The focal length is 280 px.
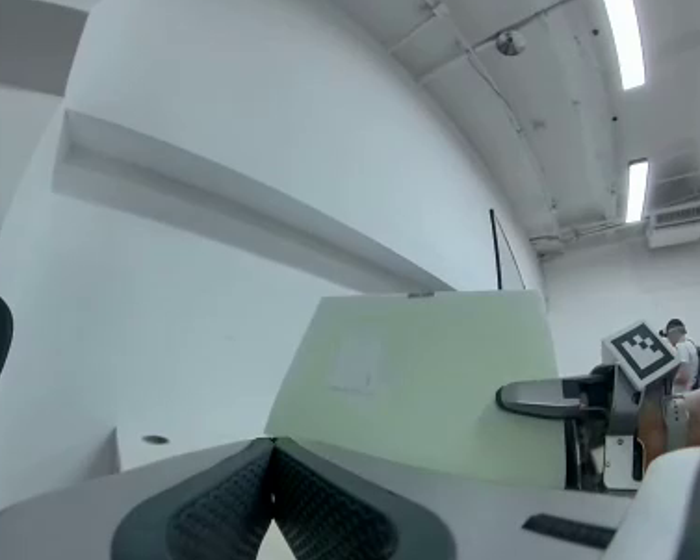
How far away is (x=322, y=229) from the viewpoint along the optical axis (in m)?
1.016

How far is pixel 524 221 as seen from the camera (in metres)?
3.876

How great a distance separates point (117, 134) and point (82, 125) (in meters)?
0.096

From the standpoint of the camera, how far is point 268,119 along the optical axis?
0.822 meters

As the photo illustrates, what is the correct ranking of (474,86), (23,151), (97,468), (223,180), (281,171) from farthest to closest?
1. (474,86)
2. (281,171)
3. (223,180)
4. (97,468)
5. (23,151)

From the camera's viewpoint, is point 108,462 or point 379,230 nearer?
point 108,462

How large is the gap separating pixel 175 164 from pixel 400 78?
1.771 meters

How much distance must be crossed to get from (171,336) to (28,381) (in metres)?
0.381

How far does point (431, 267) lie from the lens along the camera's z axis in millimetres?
1434

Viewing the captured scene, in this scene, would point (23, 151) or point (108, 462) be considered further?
point (108, 462)

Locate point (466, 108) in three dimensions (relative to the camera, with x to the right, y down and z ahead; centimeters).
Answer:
(106.6, -145.7, 227.0)

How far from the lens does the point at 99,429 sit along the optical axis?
17.33 inches

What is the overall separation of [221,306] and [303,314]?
30.7cm

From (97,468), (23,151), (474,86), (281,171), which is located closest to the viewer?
(23,151)

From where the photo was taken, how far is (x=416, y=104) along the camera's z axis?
1843 millimetres

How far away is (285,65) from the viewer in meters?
0.945

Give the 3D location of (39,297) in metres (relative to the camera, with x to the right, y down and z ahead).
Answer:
(-0.700, 0.031, 0.392)

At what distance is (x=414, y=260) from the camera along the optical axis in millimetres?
1318

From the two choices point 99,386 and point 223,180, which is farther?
point 223,180

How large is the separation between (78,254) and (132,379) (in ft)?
1.151

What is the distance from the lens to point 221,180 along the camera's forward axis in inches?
28.75

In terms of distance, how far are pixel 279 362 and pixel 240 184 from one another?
1.888 ft

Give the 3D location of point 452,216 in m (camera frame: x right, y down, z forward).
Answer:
(0.652, -0.401, 1.801)
